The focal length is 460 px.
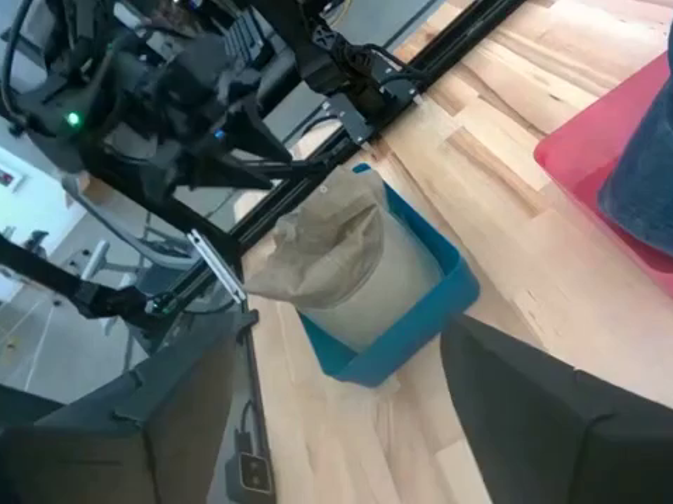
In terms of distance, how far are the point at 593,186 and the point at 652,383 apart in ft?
0.654

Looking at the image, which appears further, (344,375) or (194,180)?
(344,375)

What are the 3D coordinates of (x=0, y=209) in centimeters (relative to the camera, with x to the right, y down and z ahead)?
(-362.8, -45.7, 461.3)

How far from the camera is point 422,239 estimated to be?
54.2 cm

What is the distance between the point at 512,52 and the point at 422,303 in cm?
41.7

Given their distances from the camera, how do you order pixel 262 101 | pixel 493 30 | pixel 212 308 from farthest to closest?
pixel 262 101
pixel 212 308
pixel 493 30

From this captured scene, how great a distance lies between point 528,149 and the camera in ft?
1.802

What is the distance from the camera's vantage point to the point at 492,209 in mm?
539

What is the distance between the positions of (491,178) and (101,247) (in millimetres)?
2088

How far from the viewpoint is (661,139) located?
377mm

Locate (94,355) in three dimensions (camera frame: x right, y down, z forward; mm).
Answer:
(-1820, 782, 3274)

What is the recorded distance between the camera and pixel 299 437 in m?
0.545

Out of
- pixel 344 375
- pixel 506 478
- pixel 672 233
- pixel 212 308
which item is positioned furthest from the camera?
pixel 212 308

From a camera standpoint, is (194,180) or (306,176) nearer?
(194,180)

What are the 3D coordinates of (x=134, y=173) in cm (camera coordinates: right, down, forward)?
(-32.6, -12.7, 70.8)

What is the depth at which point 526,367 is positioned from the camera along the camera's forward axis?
80 millimetres

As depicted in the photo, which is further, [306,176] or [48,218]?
[48,218]

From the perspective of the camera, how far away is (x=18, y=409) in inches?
83.54

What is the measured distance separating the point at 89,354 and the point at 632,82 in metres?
3.759

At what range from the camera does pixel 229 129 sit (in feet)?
1.527

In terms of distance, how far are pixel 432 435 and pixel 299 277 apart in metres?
0.208

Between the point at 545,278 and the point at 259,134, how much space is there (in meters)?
0.316

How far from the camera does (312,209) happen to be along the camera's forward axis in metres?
0.504
